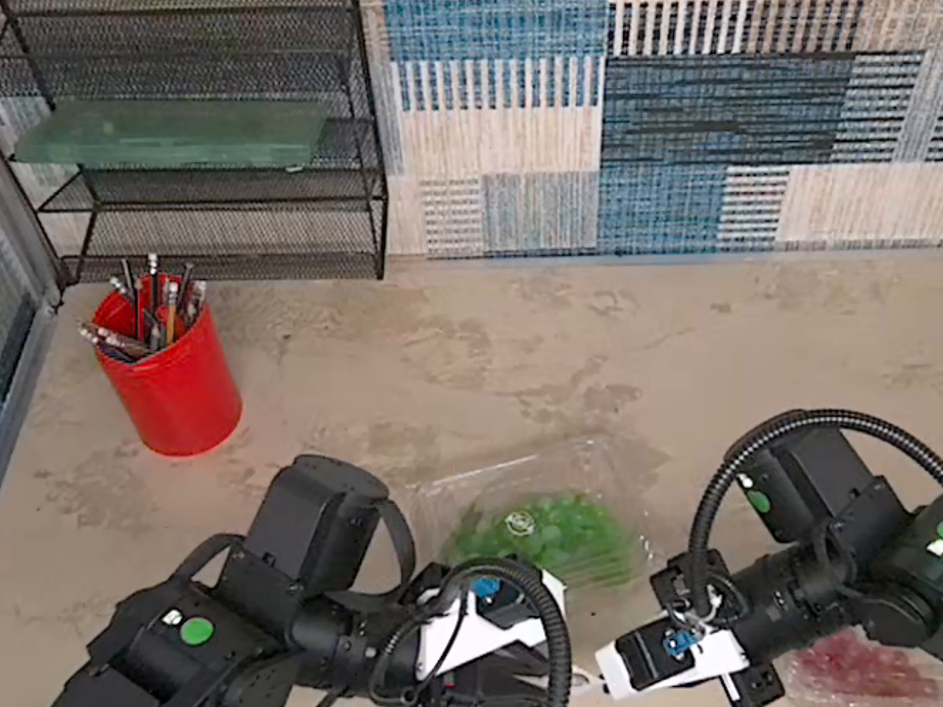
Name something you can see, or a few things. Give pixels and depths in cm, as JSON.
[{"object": "red pen cup", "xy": [161, 350], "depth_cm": 97.2}, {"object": "pens in cup", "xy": [150, 313], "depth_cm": 101.1}, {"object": "green tray on shelf", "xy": [97, 134], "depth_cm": 100.0}, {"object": "black wire mesh shelf", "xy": [145, 110], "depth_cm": 109.2}]
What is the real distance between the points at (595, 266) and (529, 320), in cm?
13.1
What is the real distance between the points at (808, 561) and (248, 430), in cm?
64.5
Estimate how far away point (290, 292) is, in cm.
121.4
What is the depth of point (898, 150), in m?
1.176
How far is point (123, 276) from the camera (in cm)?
99.9
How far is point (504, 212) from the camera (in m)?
1.223
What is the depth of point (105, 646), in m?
0.524
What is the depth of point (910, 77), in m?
1.102
